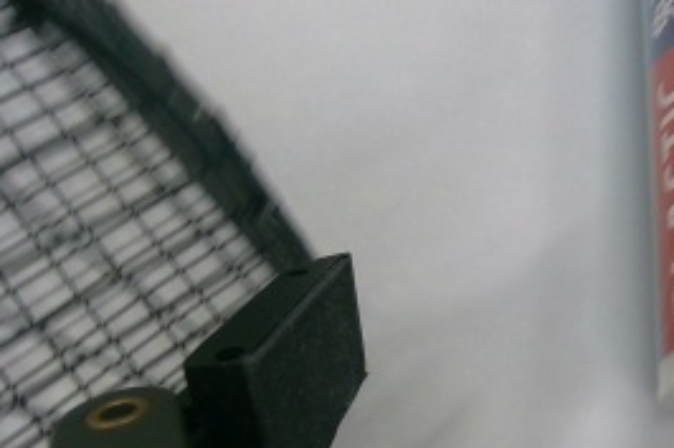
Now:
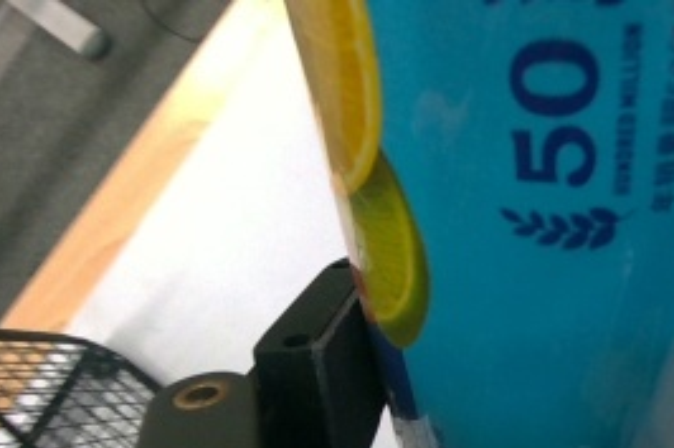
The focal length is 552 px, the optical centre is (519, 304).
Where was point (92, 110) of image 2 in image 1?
out of view
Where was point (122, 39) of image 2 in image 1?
out of view
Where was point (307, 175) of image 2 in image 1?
out of view
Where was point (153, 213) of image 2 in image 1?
out of view
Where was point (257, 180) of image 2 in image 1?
out of view
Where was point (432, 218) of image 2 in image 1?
out of view
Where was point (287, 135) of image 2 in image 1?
out of view
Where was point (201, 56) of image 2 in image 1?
out of view
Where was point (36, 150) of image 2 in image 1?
out of view
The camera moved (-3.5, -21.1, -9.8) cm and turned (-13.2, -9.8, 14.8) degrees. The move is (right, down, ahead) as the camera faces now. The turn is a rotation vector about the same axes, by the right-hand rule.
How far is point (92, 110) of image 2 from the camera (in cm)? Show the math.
Match in image 1: out of view, so can't triangulate
Depth ≈ 112.9 cm
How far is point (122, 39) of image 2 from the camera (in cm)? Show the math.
Match in image 1: out of view, so can't triangulate
Depth ≈ 114.4 cm
